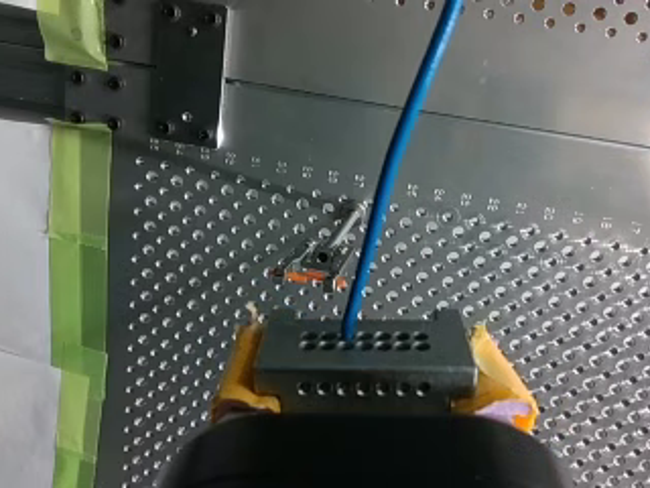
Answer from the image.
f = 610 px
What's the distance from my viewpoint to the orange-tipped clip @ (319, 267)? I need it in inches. 13.3 inches
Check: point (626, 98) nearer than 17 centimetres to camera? no
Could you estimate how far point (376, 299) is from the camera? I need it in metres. 0.477 metres
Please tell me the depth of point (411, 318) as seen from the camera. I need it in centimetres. 47.6 centimetres
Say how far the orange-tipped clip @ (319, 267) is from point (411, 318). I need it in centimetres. 16.2 centimetres
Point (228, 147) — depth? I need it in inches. 18.4 inches
